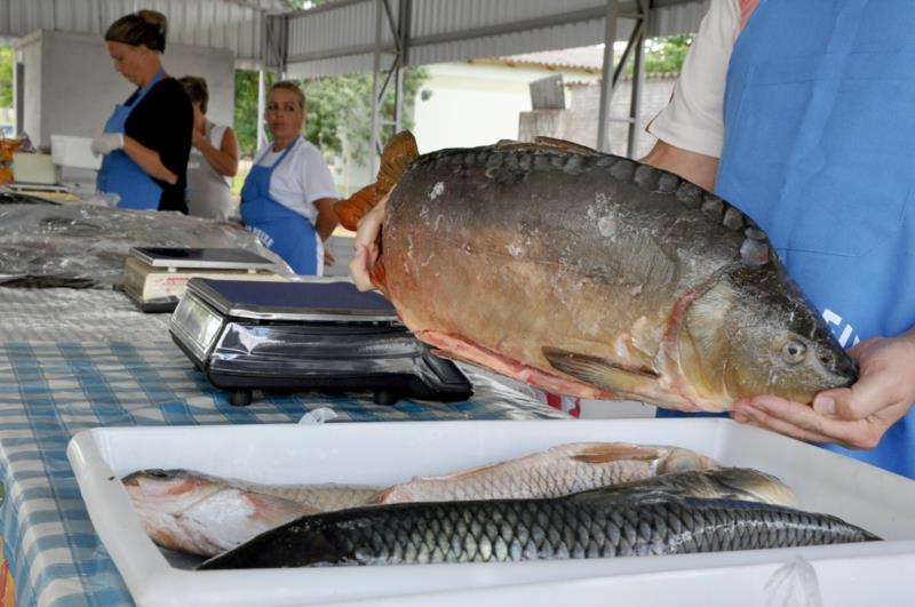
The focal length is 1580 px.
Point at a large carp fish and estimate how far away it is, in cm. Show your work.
Location: (593, 278)
Endpoints: (345, 200), (853, 365)
Apparent span = sqrt((853 - 345)^2 + (365 - 200)^2) = 534 px
True span: about 50.2 cm
Distance from the camera = focal length * true span / apparent span = 1580 * 50.2 / 534 = 148.5 cm
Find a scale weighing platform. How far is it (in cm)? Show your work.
Location: (307, 342)
Endpoints: (172, 317), (469, 381)
Apparent span = sqrt((469 - 172)^2 + (381 - 317)^2) = 304 px
True span: about 36.7 cm
Distance from the camera = focal length * true span / apparent span = 1580 * 36.7 / 304 = 190.7 cm
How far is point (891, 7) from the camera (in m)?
1.624
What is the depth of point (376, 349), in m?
1.912
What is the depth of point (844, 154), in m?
1.636
